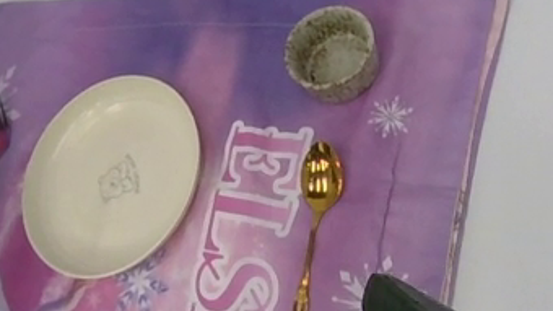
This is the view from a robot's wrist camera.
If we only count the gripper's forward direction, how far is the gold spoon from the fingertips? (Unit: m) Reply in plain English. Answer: In the gripper's forward direction, the gap from the tips to the gold spoon measures 0.253m.
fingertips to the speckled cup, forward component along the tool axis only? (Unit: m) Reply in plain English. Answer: Moving straight along its axis, the tool tip reaches the level of the speckled cup after 0.364m.
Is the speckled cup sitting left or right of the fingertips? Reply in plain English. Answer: For alignment with the speckled cup, the direction of travel is right.
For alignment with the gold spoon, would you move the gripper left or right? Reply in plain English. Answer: To center on the gold spoon, the arm must translate right.
